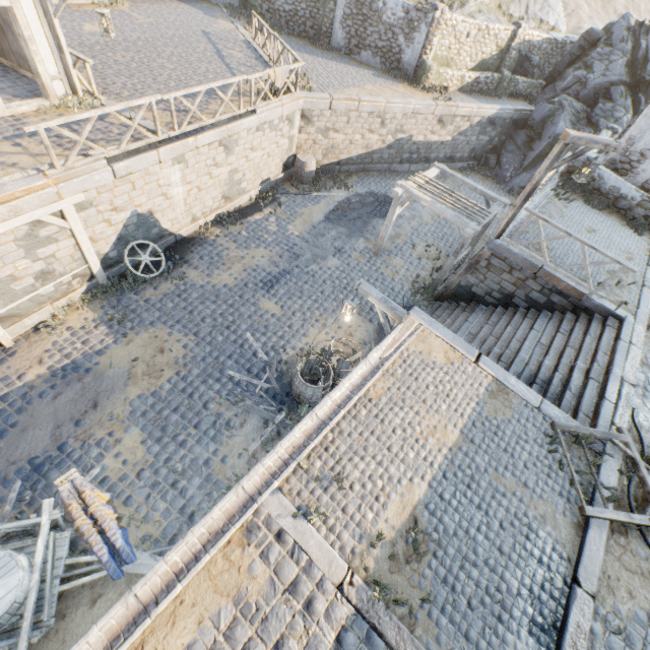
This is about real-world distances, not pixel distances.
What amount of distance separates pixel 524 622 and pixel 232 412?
671 centimetres

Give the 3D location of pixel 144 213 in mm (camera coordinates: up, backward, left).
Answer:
(3465, -10125, 5616)

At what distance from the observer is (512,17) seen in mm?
22922

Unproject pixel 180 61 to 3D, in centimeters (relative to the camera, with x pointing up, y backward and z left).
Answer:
(1123, -1384, 616)

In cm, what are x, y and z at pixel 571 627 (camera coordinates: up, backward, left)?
(-387, -417, -316)

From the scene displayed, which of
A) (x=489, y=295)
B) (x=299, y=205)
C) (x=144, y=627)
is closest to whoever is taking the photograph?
(x=144, y=627)

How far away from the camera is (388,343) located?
654cm

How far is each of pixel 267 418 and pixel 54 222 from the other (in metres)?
7.15

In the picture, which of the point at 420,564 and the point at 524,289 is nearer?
the point at 420,564

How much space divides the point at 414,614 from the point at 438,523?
1.12 m

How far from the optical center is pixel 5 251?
745cm

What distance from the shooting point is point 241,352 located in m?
9.54

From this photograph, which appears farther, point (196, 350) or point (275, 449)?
point (196, 350)

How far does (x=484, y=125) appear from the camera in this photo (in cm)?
1889

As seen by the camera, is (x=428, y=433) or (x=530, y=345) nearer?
(x=428, y=433)

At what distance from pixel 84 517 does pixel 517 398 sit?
7.24m

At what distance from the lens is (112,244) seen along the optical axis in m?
9.70

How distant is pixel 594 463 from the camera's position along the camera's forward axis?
549 centimetres

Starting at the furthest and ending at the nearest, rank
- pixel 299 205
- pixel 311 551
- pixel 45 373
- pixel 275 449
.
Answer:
pixel 299 205 → pixel 45 373 → pixel 275 449 → pixel 311 551

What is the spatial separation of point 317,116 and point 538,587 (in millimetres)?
16888

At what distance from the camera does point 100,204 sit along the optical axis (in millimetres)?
8766

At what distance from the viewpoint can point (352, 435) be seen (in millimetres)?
5270

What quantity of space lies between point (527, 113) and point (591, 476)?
860 inches
